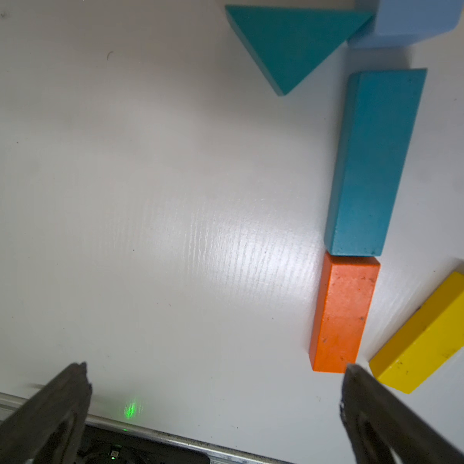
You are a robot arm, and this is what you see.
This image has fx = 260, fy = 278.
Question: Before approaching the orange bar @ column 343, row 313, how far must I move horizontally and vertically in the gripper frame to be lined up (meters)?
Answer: It's 0.085 meters right and 0.034 meters down in the gripper's frame.

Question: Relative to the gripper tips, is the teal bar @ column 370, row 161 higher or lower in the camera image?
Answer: In the camera image, the teal bar @ column 370, row 161 appears higher than the gripper tips.

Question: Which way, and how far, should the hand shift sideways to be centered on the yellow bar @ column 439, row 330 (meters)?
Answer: Close to 0.147 meters right.

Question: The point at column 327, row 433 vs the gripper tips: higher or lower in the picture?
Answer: The point at column 327, row 433 is lower in the picture.

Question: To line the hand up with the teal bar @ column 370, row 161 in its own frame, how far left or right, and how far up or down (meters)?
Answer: To line the gripper up with the teal bar @ column 370, row 161 in its own frame, it should move 0.079 meters right and 0.058 meters up.

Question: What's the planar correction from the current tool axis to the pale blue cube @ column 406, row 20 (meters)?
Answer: Shift 0.072 meters right and 0.110 meters up.

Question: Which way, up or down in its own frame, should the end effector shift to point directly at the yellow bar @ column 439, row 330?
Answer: It's down.

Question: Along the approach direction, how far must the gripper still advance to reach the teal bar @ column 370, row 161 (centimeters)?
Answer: About 7.1 centimeters along the axis.

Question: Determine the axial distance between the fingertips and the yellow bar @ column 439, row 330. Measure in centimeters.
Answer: About 6.1 centimeters along the axis.

